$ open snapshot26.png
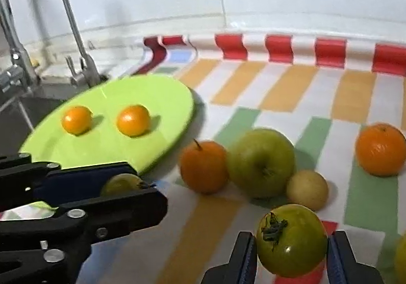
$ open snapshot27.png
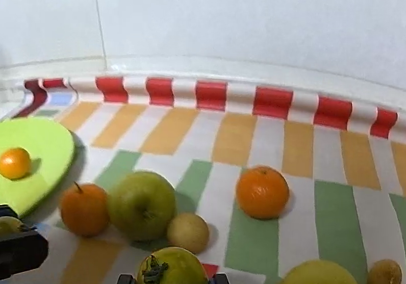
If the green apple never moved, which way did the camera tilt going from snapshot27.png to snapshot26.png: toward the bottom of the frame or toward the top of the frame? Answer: toward the bottom of the frame
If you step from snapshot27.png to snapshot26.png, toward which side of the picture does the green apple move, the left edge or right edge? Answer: right edge
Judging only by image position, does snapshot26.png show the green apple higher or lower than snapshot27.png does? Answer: higher
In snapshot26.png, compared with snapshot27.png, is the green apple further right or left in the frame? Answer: right
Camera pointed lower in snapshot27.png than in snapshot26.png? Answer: no
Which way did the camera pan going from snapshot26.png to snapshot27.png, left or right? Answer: right
